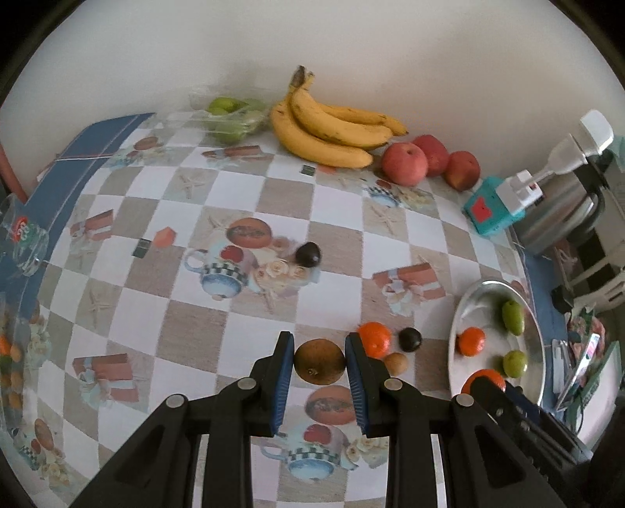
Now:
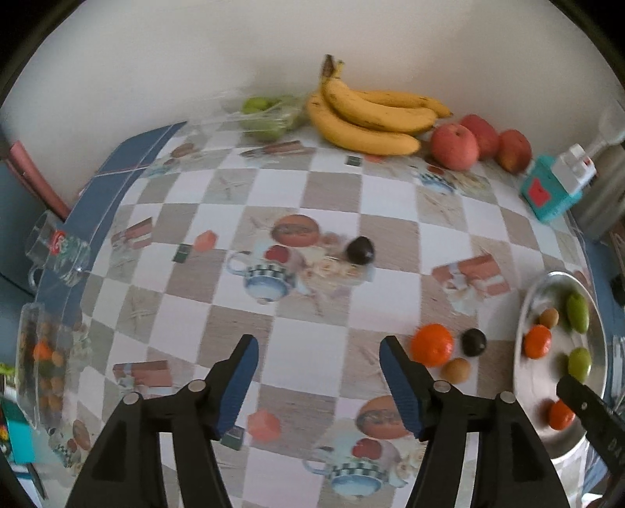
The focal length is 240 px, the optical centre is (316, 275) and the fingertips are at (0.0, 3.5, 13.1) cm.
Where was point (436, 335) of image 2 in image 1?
[376, 332]
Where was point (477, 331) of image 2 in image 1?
[414, 330]
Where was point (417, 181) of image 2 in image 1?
[365, 193]
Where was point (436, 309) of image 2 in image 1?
[375, 309]
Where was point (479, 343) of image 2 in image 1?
[415, 340]
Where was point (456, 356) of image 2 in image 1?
[393, 351]
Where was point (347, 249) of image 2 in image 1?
[296, 253]
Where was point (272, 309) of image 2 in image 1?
[226, 305]
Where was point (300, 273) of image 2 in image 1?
[253, 272]
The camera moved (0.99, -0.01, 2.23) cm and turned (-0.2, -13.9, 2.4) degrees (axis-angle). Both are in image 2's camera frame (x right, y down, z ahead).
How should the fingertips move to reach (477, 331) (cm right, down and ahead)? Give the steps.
Match in image 1: (414, 330)
Lens distortion: too large to triangulate
Depth by eye: about 17.8 cm
Right of the camera: about 14.6 cm
Down from the camera: about 5.1 cm
Offset = (right, down, depth) - fingertips = (14.6, 5.1, 17.8) - (0.0, 3.5, 13.1) = (14.6, 1.6, 4.7) cm
Between the fingers? no
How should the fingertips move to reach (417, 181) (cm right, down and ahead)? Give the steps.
Match in image 1: (365, 193)
Lens distortion: too large to triangulate
Depth by eye: about 27.3 cm
Right of the camera: about 13.0 cm
Down from the camera: about -12.0 cm
Offset = (right, down, depth) - fingertips = (13.0, -12.0, 27.3) - (0.0, 3.5, 13.1) = (13.0, -15.5, 14.2) cm
Between the fingers? no
